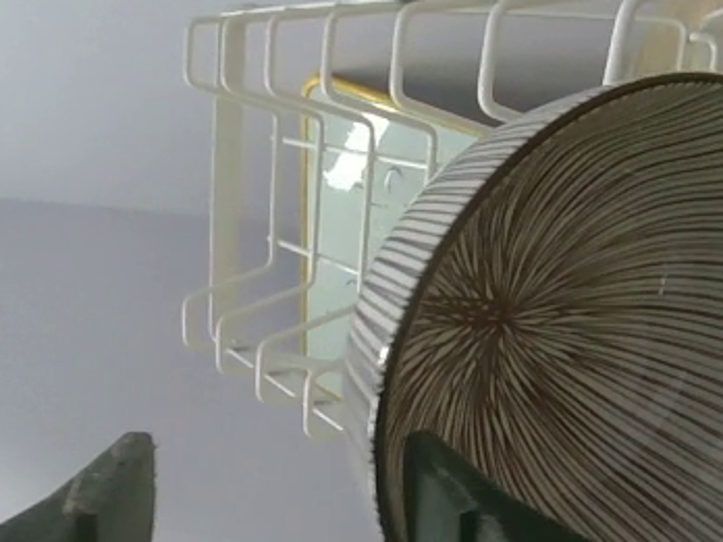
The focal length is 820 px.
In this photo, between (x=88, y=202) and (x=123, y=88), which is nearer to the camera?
(x=123, y=88)

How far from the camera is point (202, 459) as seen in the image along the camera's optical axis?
28.77 inches

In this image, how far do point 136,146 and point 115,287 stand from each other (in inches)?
6.44

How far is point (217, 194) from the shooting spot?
39.6 cm

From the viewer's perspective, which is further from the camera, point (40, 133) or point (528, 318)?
point (40, 133)

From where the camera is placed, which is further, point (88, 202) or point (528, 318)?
point (88, 202)

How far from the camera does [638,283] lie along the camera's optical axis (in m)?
0.183

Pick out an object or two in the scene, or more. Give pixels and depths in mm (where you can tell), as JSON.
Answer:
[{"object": "white wire dish rack", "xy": [271, 185]}, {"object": "brown-striped bowl", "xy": [622, 329], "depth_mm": 186}]

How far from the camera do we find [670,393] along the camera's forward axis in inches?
7.30

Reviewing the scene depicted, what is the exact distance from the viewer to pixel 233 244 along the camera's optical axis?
1.334 ft

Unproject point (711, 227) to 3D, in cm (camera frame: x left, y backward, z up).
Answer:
(-7.2, -17.7, 0.8)

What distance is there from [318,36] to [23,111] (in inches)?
10.65

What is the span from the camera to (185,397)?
75.1 centimetres

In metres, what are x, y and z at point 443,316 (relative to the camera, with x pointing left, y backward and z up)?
(-0.017, -0.177, -0.010)

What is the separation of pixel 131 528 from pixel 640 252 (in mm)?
120

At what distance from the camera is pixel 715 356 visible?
7.24 inches

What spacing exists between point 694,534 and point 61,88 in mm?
565

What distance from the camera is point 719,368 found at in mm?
184
